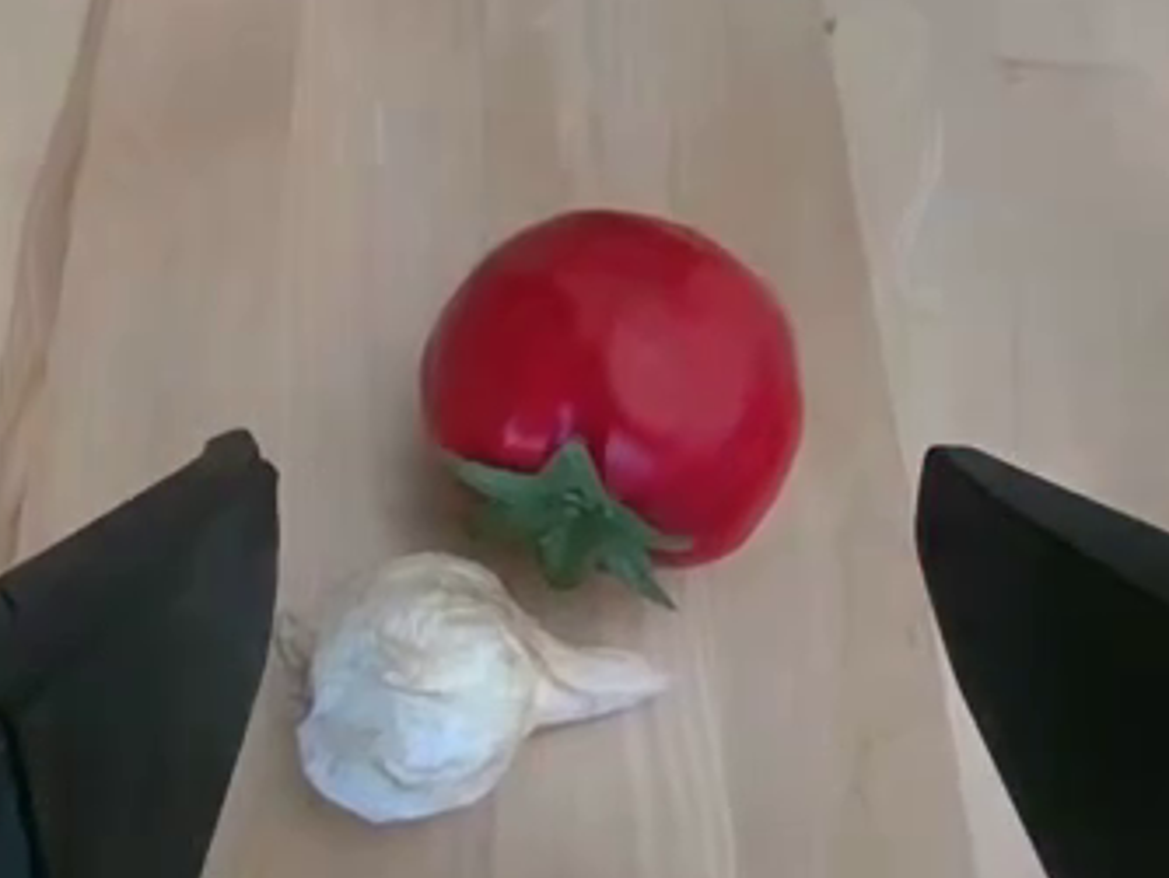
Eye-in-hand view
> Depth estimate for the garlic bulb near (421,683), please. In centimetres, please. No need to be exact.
18 cm.
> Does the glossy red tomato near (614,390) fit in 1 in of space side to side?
No.
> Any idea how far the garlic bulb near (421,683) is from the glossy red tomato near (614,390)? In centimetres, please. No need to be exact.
6 cm.
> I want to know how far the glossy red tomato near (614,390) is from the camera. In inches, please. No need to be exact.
7 in.
